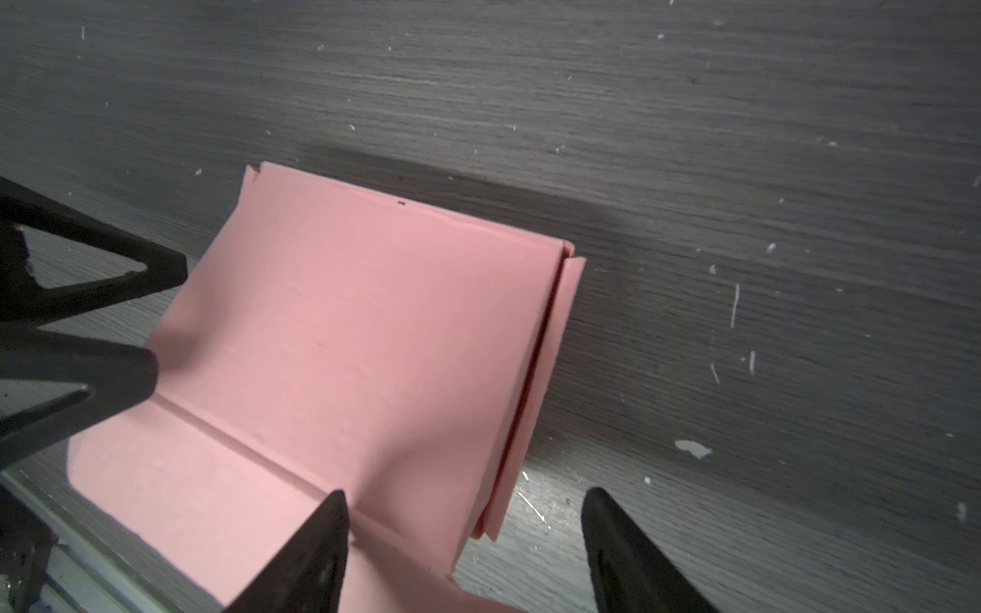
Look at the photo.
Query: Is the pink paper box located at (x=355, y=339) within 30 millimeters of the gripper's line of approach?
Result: No
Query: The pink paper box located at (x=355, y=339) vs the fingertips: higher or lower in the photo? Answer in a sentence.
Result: The pink paper box located at (x=355, y=339) is higher in the photo.
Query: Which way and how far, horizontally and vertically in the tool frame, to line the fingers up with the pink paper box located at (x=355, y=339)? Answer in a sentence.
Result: To center the pink paper box located at (x=355, y=339) on the tool axis, the gripper moves 3.7 centimeters to the left and 2.6 centimeters up.
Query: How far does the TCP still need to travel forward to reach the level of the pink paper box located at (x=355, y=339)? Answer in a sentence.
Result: To be level with the pink paper box located at (x=355, y=339), the gripper must still advance 4.0 centimeters.
